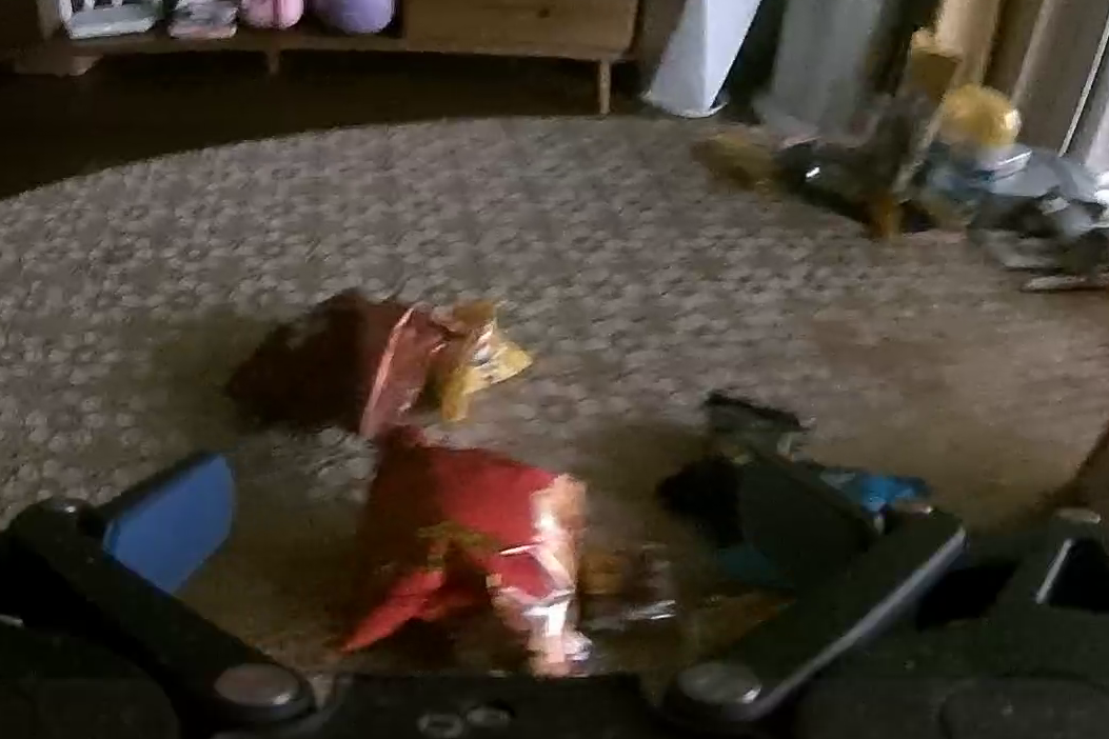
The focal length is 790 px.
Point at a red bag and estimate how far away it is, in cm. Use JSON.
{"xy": [463, 531], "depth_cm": 24.7}
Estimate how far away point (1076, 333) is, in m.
0.461
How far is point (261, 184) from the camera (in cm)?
51.8
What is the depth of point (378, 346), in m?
0.327
